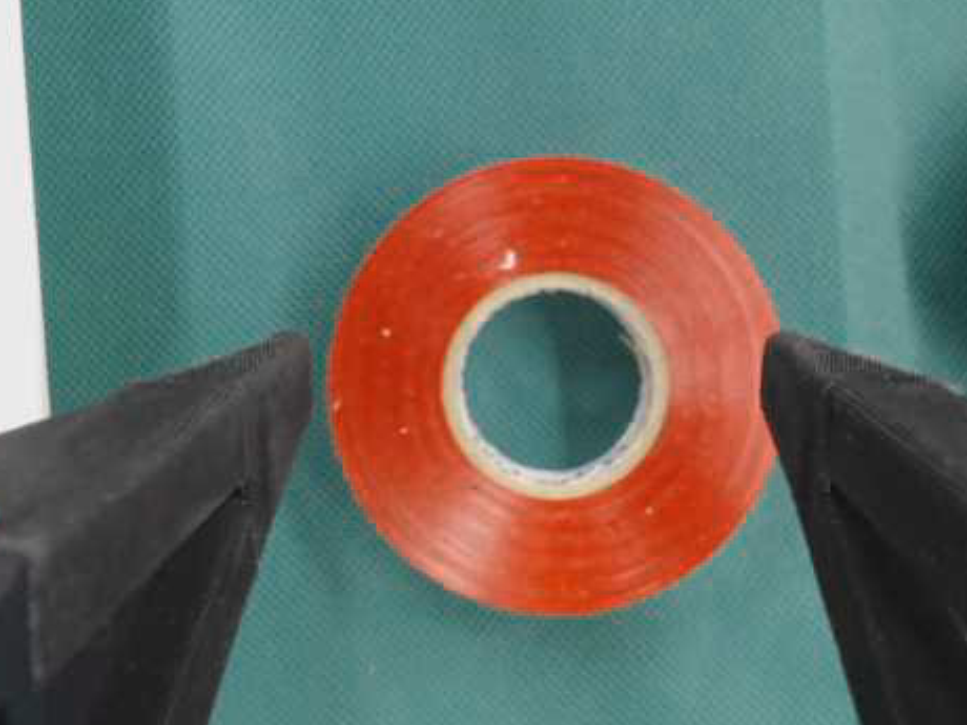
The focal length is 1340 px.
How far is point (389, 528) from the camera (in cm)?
21.7
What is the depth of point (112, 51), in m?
0.24
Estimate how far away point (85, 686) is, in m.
0.12
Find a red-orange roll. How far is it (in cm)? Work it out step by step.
Location: (591, 536)
Edge pixels: (544, 614), (558, 158)
Apparent span = √((558 − 544)² + (614 − 158)²) = 456 px
Real span ≈ 7.4 cm
Depth = focal length × real span / apparent span = 1340 × 7.4 / 456 = 21.7 cm
